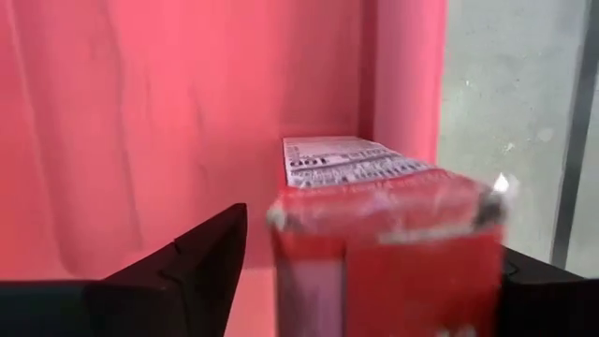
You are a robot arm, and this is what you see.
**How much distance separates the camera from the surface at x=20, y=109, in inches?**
About 5.9 in

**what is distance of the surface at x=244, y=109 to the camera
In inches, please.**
About 6.4 in

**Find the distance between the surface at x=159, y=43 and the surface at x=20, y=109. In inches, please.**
About 3.0 in

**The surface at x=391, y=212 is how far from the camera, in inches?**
About 2.1 in

